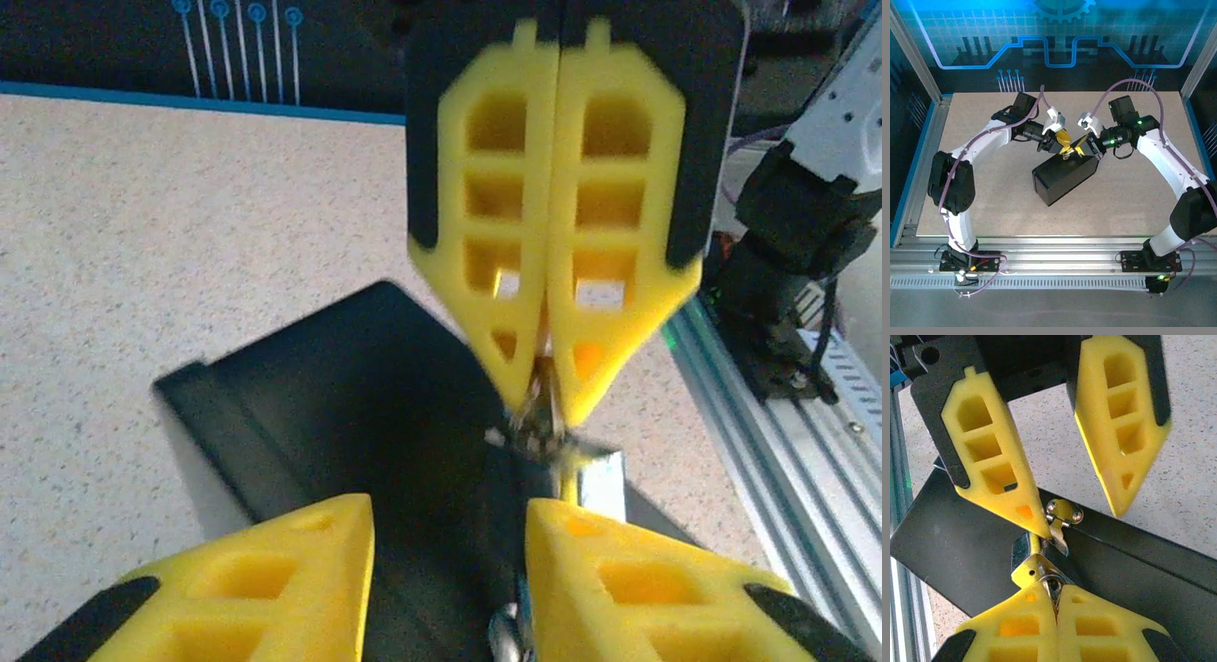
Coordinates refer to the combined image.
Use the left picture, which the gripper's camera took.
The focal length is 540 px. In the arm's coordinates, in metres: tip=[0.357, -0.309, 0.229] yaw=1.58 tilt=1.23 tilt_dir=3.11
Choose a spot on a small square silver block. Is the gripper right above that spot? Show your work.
Small square silver block: pixel (595, 486)
Where the gripper would land: (427, 595)
Error right in the image: about 0.027 m
Error up in the image: about 0.009 m
Image right, in the arm's axes = (cos(yaw), sin(yaw)) = (cos(1.58), sin(1.58)) = (-0.009, 1.000)
Image up, in the arm's axes = (-sin(yaw), cos(yaw)) = (-1.000, -0.009)
Move = error right * image right + error up * image up = 0.027 * (-0.009, 1.000) + 0.009 * (-1.000, -0.009) = (-0.009, 0.027) m
Goal = tip + move = (0.357, -0.309) + (-0.009, 0.027) = (0.348, -0.282) m
Distance to move = sqrt((-0.009)^2 + 0.027^2) = 0.028 m
Lined up (within 0.02 m)? 0.028 >= 0.02, so no
